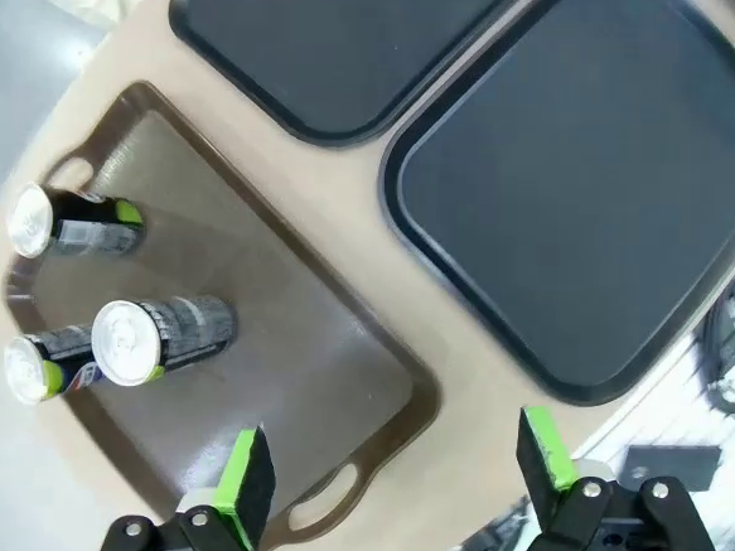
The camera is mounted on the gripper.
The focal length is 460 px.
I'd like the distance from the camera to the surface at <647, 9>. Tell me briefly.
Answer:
About 297 mm.
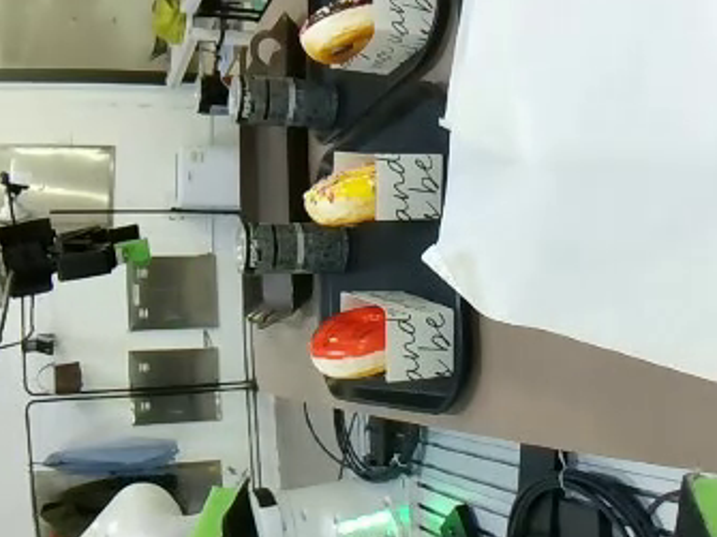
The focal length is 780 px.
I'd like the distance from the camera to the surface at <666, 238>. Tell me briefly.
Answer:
About 322 mm.
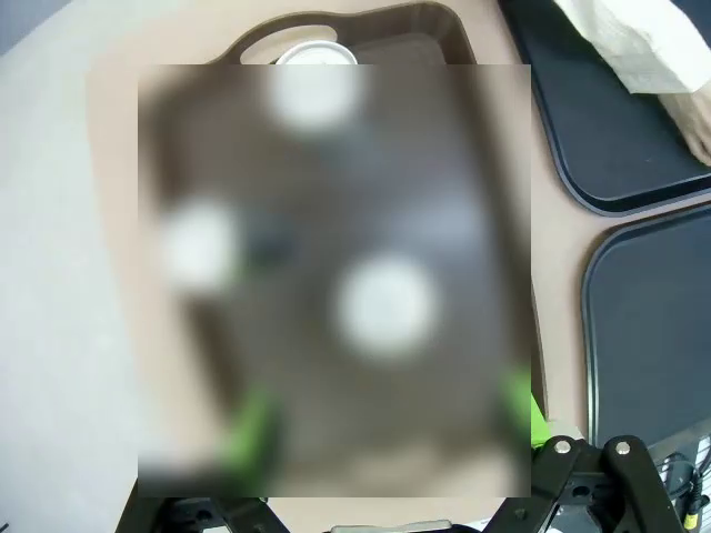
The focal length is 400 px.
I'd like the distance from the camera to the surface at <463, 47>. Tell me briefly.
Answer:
About 280 mm.
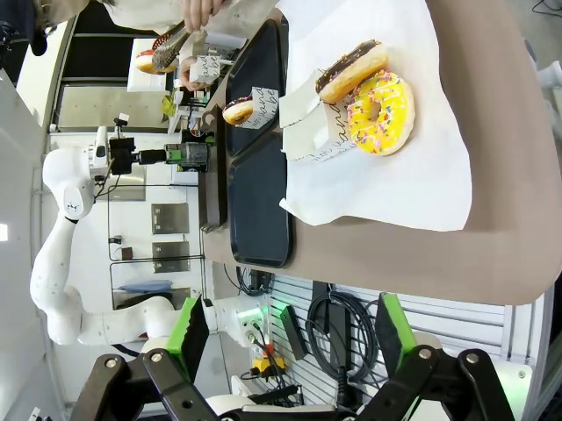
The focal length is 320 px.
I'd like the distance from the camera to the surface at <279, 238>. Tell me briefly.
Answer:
About 599 mm.
